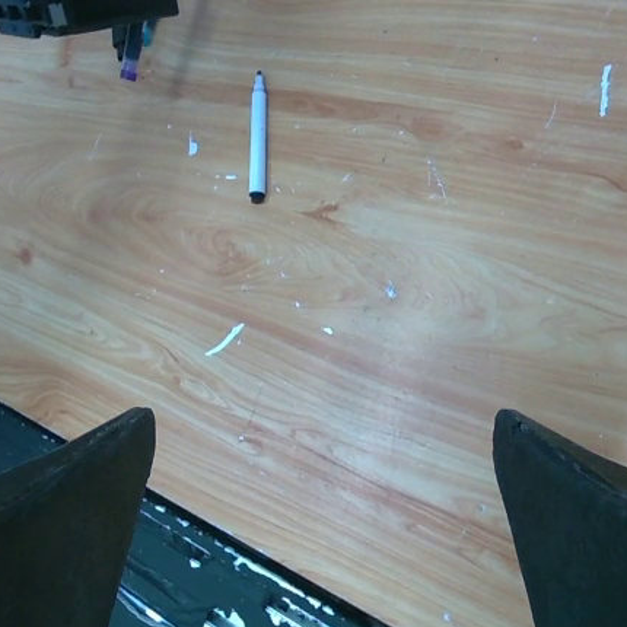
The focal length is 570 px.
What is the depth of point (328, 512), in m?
0.319
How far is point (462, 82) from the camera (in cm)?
30.8
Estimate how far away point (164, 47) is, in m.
0.404
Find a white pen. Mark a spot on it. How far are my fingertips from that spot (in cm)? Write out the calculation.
Where the fingertips would meet: at (302, 421), depth ≈ 14.9 cm
White pen: at (258, 102), depth ≈ 35.6 cm
Forward = object depth - fingertip depth = 35.6 - 14.9 = 20.7 cm
Right of the fingertips ≈ -3.7 cm
Down from the fingertips ≈ -17.3 cm
Straight-line distance = √(forward² + right² + down²) = √(20.7² + (-3.7)² + (-17.3)²) = 27.2 cm
